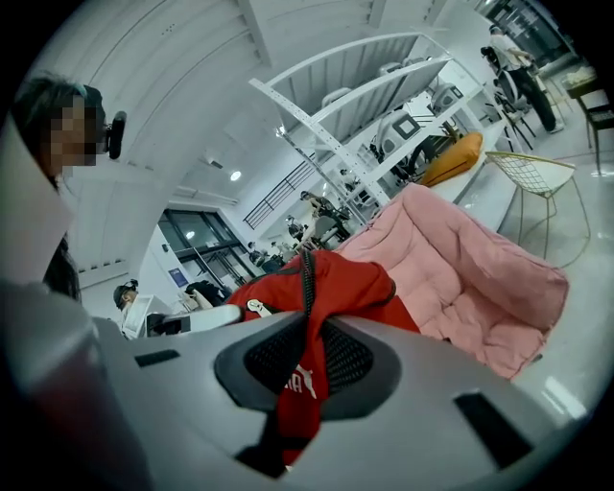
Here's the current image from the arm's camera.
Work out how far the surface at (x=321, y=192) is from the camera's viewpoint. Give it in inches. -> 246.8 in
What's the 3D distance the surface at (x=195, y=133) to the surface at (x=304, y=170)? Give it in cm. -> 550.5 cm
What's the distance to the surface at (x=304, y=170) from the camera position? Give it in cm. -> 612.1 cm
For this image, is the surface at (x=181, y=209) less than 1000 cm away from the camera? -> yes
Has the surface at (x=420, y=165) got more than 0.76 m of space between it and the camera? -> yes
